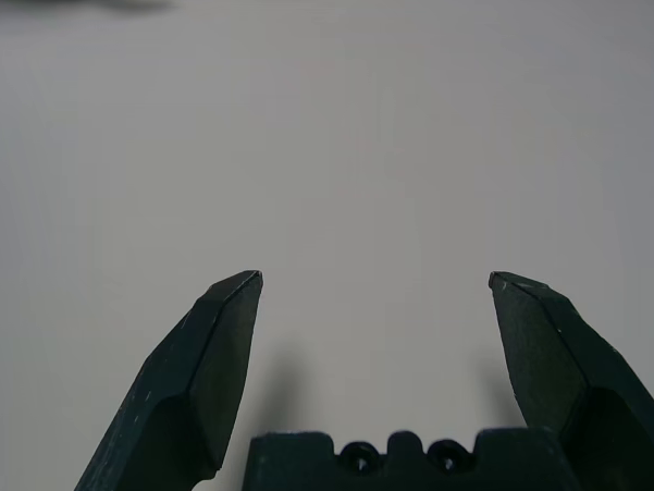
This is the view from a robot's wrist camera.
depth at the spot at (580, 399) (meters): 0.078
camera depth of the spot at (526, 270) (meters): 0.188
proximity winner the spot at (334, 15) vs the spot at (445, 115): spot at (445, 115)
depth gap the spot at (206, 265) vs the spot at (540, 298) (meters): 0.071
